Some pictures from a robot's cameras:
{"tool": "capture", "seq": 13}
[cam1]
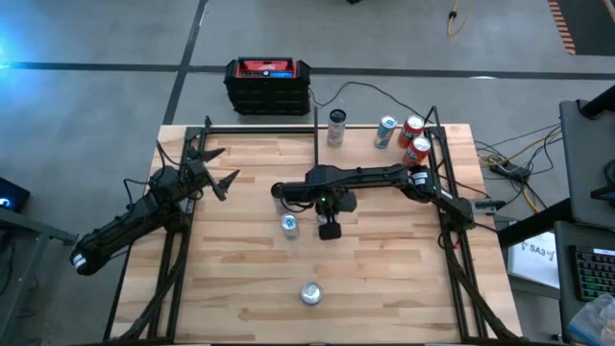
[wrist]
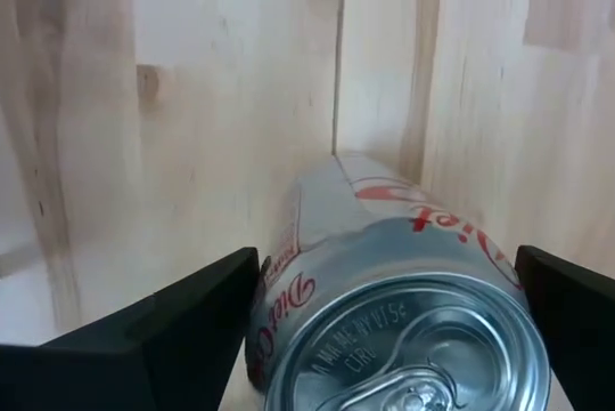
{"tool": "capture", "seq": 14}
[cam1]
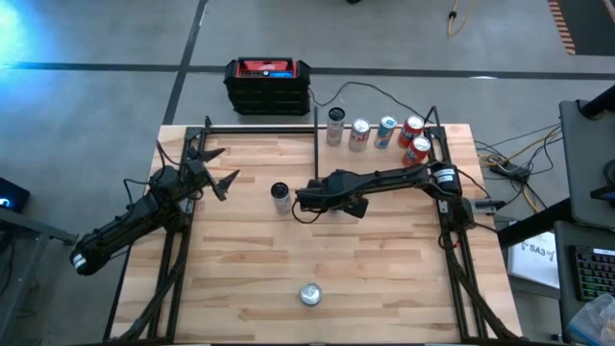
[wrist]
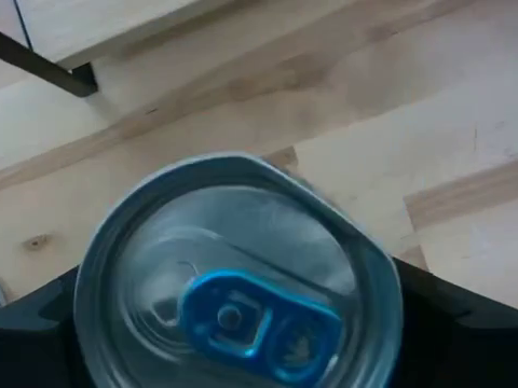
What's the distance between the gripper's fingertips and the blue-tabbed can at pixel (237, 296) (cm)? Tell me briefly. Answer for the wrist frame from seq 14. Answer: 4.7 cm from the fingertips.
